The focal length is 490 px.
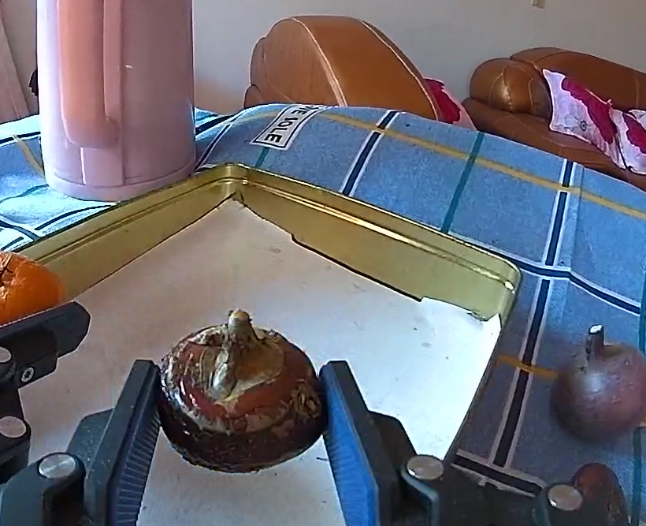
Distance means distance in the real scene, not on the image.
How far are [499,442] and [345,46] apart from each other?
1235mm

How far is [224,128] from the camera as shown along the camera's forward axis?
44.3cm

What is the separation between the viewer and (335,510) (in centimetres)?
16.1

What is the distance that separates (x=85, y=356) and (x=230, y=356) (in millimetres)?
134

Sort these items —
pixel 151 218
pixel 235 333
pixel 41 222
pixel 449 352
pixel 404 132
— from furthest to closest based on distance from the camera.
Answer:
pixel 404 132 → pixel 41 222 → pixel 151 218 → pixel 449 352 → pixel 235 333

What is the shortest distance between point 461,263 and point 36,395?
21.9 cm

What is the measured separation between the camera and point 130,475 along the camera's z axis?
0.256ft

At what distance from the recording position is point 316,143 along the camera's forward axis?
378 millimetres

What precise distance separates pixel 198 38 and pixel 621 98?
7.954ft

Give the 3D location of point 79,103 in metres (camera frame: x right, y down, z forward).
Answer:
(-0.146, -0.098, 0.257)

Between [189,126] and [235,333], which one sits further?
[189,126]

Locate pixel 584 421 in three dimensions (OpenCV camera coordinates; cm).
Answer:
(12.6, 7.3, 19.6)

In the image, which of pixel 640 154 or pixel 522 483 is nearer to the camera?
pixel 522 483

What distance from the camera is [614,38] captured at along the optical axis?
2.483 meters

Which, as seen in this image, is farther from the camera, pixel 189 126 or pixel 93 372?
pixel 189 126

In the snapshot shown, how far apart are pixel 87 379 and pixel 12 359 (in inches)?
3.62

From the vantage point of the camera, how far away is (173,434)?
0.102 metres

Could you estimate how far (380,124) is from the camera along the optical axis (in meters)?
0.385

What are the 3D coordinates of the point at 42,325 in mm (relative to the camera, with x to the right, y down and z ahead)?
(-83, 20, 127)

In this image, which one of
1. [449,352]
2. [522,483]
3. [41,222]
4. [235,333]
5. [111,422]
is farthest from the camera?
[41,222]

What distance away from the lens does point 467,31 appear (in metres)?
2.363

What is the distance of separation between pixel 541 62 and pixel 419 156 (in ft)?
8.158

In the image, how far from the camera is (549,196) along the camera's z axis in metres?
0.331
